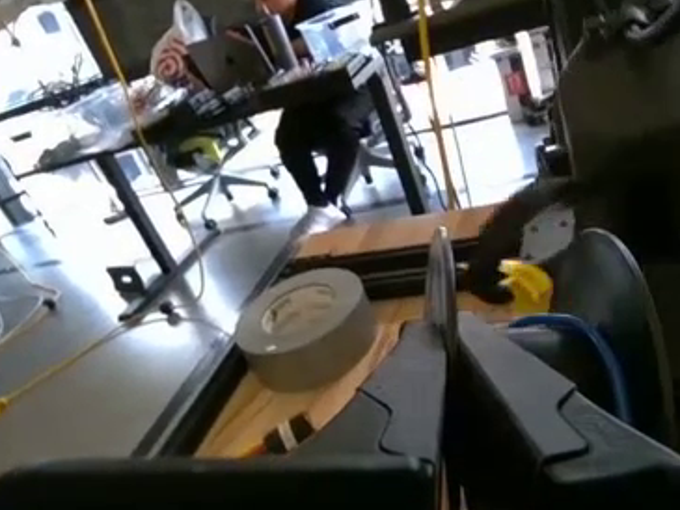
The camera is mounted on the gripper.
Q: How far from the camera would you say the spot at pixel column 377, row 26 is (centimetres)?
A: It's about 103.7 centimetres away.
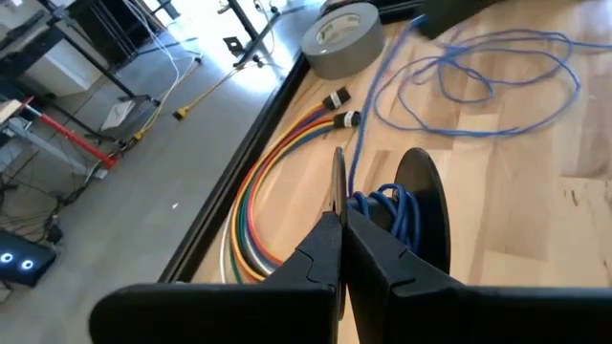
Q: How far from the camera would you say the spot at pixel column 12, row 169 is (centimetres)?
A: It's about 293.6 centimetres away.
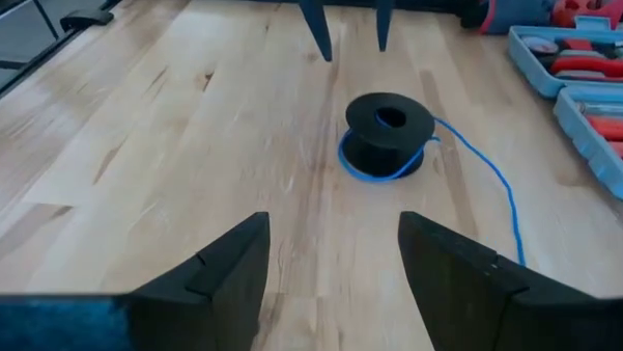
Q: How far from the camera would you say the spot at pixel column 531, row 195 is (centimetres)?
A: It's about 25.3 centimetres away.
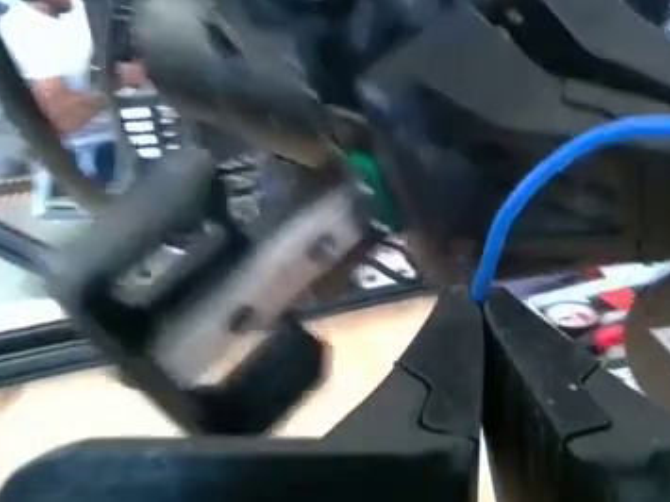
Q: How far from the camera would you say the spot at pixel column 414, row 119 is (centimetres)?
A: It's about 10.9 centimetres away.
